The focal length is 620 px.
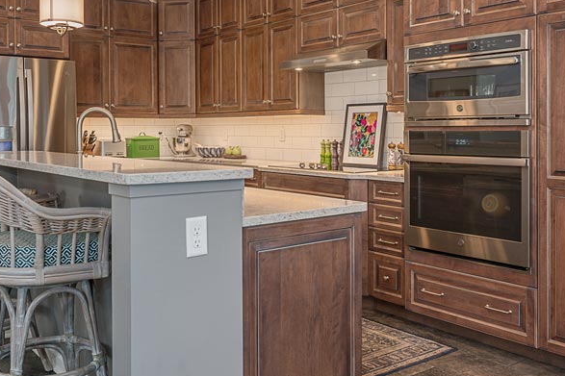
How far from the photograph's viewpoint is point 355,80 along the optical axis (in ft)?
16.5

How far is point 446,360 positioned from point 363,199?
4.39 ft

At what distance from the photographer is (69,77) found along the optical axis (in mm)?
5381

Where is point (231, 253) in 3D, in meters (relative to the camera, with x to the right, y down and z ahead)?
(-0.16, 0.21, 2.00)

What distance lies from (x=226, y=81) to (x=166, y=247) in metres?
4.23

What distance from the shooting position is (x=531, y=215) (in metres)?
3.07

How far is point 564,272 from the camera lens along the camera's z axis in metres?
2.96

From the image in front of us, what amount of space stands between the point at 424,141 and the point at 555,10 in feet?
3.32

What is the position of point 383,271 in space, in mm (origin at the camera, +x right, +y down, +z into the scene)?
(678, 558, 4132)

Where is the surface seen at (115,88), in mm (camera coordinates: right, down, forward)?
(-1616, -968, 6091)

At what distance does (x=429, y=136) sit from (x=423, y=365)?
4.17 feet

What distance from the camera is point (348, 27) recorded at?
456cm

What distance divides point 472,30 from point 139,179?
2.27m

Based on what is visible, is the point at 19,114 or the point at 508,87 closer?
the point at 508,87

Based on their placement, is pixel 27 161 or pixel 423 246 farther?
pixel 423 246

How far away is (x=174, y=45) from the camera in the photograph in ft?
20.6

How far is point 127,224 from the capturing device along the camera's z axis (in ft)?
5.88

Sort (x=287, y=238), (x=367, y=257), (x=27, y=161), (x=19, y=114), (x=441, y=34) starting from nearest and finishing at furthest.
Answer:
(x=287, y=238) → (x=27, y=161) → (x=441, y=34) → (x=367, y=257) → (x=19, y=114)

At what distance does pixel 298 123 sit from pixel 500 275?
112 inches

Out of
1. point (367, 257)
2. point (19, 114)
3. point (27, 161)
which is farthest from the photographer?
point (19, 114)

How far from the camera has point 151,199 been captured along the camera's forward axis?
71.3 inches

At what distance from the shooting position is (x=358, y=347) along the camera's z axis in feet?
7.88

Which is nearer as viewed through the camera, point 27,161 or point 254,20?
point 27,161
